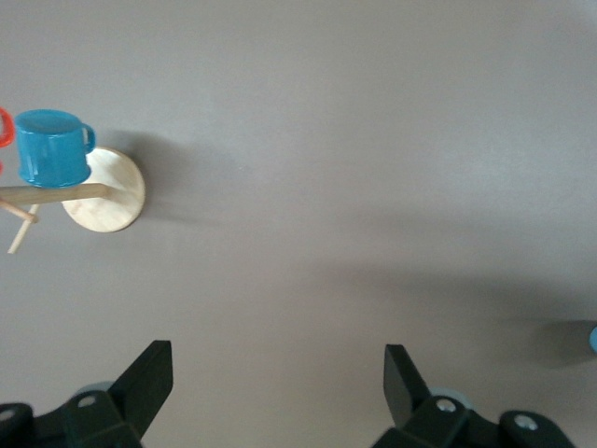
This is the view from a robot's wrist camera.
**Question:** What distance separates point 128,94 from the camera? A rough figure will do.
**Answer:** The range from the camera to point 128,94 is 54 centimetres.

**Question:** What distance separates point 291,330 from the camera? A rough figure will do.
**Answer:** The range from the camera to point 291,330 is 59 centimetres.

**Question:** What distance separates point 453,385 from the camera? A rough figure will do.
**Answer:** The range from the camera to point 453,385 is 60 centimetres.

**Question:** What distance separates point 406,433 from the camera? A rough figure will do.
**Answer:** The range from the camera to point 406,433 is 9 centimetres.

